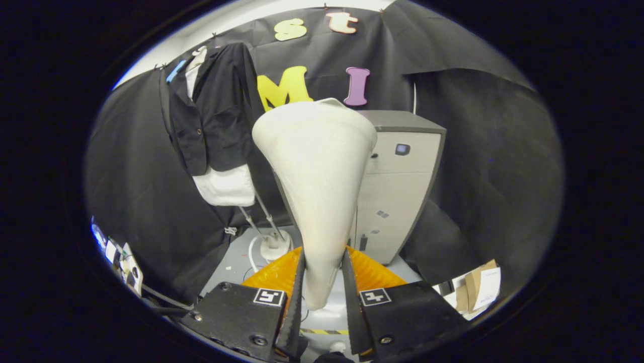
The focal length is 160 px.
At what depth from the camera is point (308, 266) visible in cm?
12.1

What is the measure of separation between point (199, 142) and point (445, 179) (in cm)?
110.1

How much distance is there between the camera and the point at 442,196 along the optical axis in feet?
2.28

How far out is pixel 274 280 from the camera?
0.08 m

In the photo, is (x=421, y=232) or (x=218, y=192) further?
(x=421, y=232)

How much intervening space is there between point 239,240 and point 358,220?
115.0 centimetres

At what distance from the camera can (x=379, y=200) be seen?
553 mm

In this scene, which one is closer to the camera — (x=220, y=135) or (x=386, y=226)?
(x=220, y=135)

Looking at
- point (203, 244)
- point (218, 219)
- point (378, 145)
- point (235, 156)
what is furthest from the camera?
point (218, 219)

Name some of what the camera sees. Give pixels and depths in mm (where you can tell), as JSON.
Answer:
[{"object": "pale floor", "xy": [229, 264], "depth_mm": 931}, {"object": "white shirt", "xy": [226, 185], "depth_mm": 555}, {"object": "black jacket", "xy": [216, 116], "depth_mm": 414}, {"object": "grey cabinet", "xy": [402, 186], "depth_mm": 508}, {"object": "garment steamer", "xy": [322, 171]}]

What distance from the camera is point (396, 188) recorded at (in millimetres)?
515

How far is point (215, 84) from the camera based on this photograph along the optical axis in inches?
14.19

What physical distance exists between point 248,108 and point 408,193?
678 mm

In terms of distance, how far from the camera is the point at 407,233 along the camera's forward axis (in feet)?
2.17

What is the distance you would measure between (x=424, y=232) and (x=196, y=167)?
48.70 inches

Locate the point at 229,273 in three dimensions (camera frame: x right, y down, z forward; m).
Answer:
(-0.717, 0.759, 0.840)

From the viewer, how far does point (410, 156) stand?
43.4cm

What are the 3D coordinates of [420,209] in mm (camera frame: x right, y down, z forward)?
(373, 119, 561)
